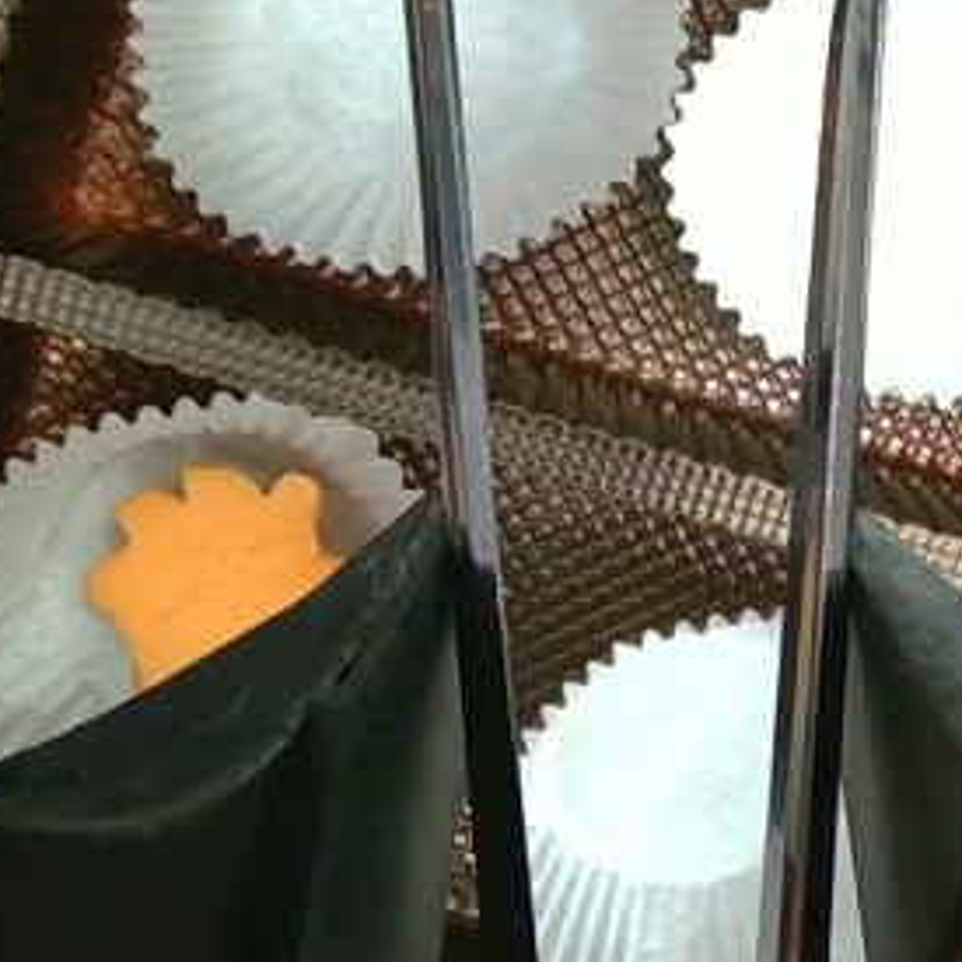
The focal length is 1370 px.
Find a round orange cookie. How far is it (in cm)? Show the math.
Location: (222, 557)
Edge pixels: (107, 613), (317, 487)
Size in the image = √((317 - 107)² + (613 - 487)²) = 245 px
Physical size ≈ 4.0 cm
Distance from the camera = focal length × physical size / size in the image = 1370 × 4.0 / 245 = 22.4 cm
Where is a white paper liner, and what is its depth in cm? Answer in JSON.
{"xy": [267, 15], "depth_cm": 19.0}
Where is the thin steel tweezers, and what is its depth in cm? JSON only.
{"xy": [484, 666], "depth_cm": 13.4}
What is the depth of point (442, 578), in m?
0.12
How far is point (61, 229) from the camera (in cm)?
20.1
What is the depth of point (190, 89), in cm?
19.2
